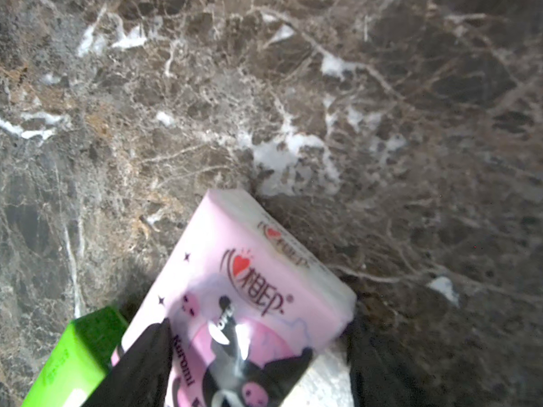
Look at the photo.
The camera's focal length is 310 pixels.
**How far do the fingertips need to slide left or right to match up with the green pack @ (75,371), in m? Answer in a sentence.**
I need to move sideways to line up with the green pack @ (75,371), and the move is 0.066 meters left.

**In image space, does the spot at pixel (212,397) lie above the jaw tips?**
No.

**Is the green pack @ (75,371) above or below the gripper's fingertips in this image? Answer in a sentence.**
In the image, the green pack @ (75,371) is below the gripper's fingertips.

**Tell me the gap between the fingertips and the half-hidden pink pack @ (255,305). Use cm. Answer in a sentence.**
The separation between the fingertips and the half-hidden pink pack @ (255,305) measures 1.8 centimeters.

